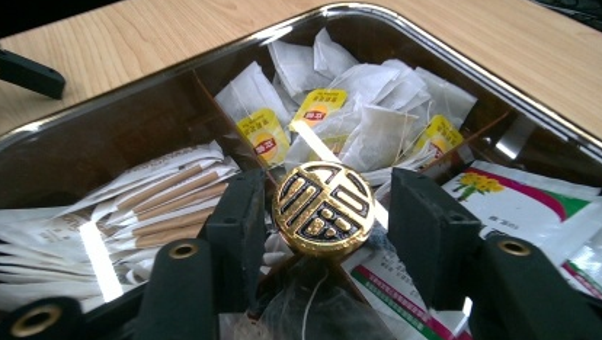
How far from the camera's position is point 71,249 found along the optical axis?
0.436 ft

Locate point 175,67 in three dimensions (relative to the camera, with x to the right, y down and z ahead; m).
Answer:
(-0.070, -0.057, 0.176)

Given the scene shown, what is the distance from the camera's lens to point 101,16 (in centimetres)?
32.1

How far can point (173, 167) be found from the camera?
163 mm

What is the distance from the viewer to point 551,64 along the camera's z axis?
264 mm

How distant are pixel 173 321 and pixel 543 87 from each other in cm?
30.5

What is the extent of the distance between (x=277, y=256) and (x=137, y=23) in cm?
30.3

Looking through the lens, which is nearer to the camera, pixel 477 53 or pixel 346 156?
pixel 346 156

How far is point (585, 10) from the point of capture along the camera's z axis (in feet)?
4.67

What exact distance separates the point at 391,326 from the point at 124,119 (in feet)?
0.55

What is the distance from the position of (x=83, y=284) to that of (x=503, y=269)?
0.14m

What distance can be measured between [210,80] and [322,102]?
0.07 meters

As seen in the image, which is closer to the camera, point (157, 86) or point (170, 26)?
point (157, 86)

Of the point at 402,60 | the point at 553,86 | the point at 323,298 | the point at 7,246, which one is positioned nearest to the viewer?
the point at 323,298

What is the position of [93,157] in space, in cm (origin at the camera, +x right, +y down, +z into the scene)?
(-11.7, -0.7, 17.8)

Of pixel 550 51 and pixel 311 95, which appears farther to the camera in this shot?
pixel 550 51

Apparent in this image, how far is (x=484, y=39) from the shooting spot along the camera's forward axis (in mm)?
286

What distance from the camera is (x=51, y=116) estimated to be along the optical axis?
15.5 cm

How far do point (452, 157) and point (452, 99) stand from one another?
0.04m

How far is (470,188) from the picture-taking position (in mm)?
159

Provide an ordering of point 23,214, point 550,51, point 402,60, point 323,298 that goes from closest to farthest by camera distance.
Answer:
point 323,298 → point 23,214 → point 402,60 → point 550,51

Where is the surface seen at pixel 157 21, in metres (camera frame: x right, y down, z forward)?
(-0.143, -0.149, 0.314)

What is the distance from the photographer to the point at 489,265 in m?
0.07
